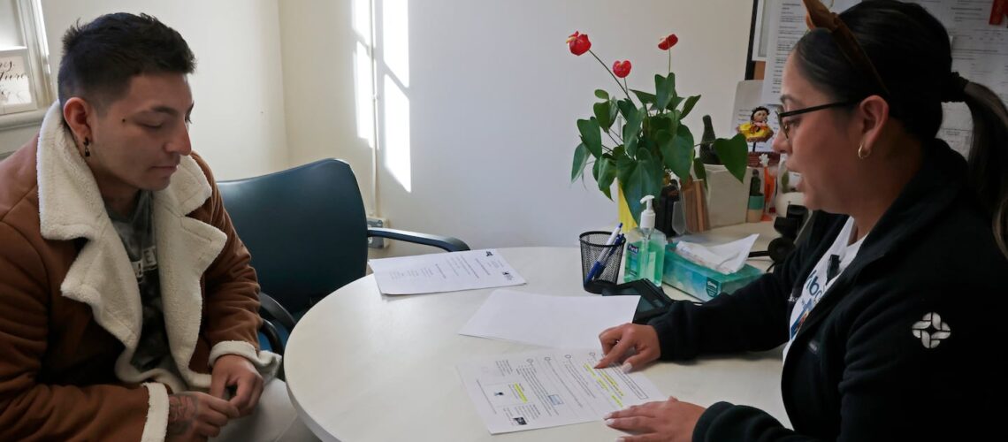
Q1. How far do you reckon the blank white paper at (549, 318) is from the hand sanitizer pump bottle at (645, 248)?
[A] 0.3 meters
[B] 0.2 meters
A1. A

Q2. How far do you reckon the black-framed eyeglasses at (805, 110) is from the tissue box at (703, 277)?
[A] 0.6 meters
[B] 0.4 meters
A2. A

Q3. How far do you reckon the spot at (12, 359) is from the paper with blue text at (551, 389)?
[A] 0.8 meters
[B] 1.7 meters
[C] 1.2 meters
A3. A

